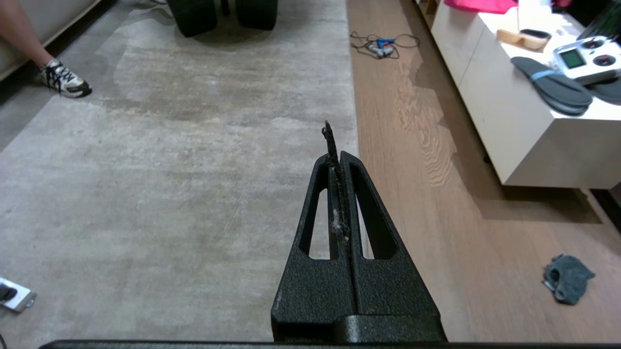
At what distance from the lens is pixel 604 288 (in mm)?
959

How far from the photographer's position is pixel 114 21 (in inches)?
76.69

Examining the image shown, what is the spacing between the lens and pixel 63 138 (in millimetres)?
1284

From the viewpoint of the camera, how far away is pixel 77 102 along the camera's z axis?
1430 mm

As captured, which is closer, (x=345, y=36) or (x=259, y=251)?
(x=259, y=251)

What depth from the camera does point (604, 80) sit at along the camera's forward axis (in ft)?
2.973

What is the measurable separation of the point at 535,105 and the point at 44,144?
5.817 ft

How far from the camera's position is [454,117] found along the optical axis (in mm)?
1462

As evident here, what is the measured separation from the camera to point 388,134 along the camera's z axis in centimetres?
137.2

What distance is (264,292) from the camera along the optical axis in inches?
35.96

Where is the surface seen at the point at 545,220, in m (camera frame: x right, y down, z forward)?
(0.839, 0.138, 1.109)

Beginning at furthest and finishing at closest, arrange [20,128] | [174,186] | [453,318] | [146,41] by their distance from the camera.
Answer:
[146,41] > [20,128] > [174,186] > [453,318]

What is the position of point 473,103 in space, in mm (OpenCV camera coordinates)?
(673, -323, 1287)

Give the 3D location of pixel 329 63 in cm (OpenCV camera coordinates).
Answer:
(10.2, -65.0, 171.3)

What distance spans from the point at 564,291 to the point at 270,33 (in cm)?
186.9

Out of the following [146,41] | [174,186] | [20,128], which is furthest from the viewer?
[146,41]

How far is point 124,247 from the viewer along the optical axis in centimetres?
98.9

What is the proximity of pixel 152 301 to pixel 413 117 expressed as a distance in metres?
1.260

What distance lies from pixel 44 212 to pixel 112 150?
0.319 meters

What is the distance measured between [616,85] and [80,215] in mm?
1724

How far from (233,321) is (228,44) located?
5.048ft

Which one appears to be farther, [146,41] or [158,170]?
[146,41]

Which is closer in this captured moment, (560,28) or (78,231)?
(78,231)
